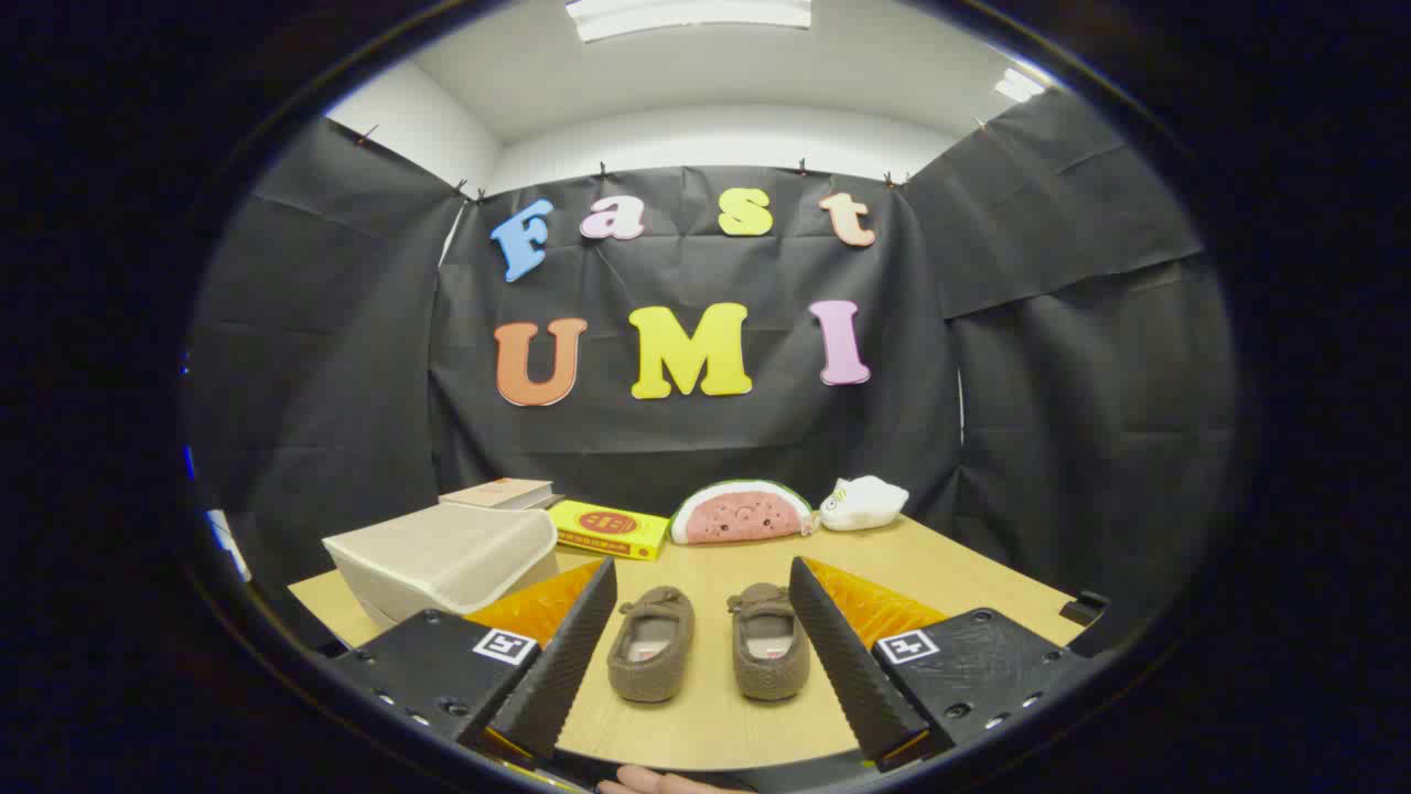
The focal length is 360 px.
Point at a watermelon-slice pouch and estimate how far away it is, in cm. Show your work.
Location: (741, 514)
Endpoints: (673, 516), (810, 506)
Span in pixels = sqrt((810 - 673)^2 + (516 - 506)^2) = 137 px
Actual span ≈ 28.8 cm
Distance from the camera = focal length * actual span / span in pixels = 360 * 28.8 / 137 = 75.7 cm
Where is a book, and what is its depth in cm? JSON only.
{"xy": [498, 493], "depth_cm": 67.2}
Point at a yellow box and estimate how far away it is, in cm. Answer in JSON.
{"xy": [610, 529], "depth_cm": 65.2}
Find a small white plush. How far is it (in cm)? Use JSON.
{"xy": [863, 502], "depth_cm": 68.0}
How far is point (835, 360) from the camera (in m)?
1.04
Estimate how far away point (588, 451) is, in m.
1.02
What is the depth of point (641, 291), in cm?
107.5
